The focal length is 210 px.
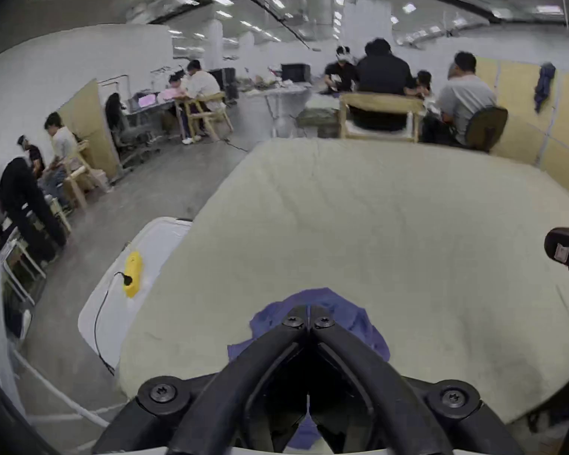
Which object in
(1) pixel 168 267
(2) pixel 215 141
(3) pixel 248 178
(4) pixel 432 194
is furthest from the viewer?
(2) pixel 215 141

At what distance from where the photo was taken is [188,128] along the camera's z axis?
110.54 inches

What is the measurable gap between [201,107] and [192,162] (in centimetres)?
92.7

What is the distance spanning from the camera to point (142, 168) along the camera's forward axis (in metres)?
2.418

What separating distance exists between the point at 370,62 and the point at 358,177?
1.035m

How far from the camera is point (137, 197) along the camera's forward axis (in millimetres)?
1820

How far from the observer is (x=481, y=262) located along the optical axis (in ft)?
1.131

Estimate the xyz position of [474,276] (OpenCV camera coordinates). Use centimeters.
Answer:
(40.2, 11.7, 32.6)

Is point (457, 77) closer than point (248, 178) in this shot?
No

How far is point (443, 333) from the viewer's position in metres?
0.267

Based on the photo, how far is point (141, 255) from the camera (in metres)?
0.713

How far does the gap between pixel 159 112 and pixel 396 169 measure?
14.613 ft

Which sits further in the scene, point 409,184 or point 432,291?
point 409,184

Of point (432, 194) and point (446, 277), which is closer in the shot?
point (446, 277)

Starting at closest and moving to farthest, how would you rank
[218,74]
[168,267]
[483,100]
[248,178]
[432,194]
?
[168,267], [432,194], [248,178], [483,100], [218,74]

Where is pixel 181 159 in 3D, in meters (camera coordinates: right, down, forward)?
(-1.318, -0.826, 2.419)

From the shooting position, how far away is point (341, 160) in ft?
2.552

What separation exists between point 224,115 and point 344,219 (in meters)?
3.239

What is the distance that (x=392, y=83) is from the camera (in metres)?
1.004

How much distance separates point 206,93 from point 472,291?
3215 millimetres

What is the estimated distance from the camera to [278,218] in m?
0.546

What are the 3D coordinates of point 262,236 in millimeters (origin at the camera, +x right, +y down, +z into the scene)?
(-53, 21, 504)

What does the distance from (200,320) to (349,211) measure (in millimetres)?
433
